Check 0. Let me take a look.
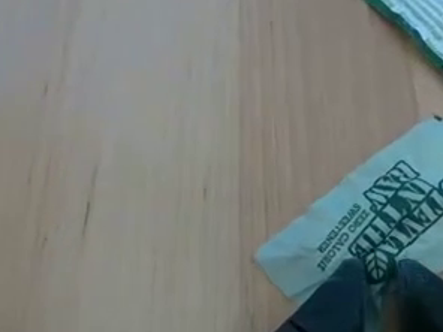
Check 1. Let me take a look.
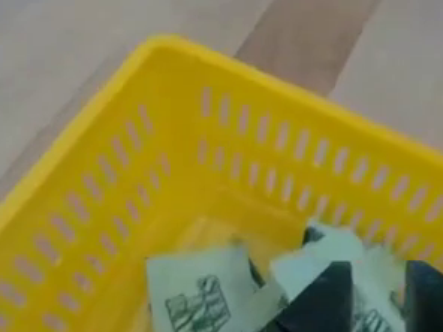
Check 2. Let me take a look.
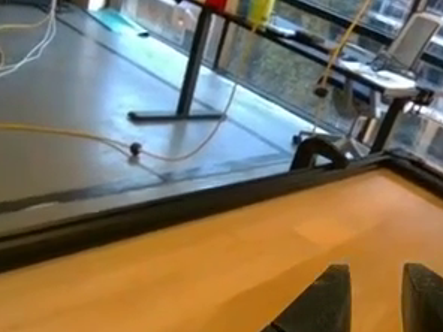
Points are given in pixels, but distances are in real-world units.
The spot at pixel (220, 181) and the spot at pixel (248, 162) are 15.6 inches apart.
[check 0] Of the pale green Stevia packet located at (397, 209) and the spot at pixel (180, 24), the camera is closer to the pale green Stevia packet located at (397, 209).
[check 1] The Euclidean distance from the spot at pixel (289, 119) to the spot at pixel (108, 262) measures 3.0 inches.
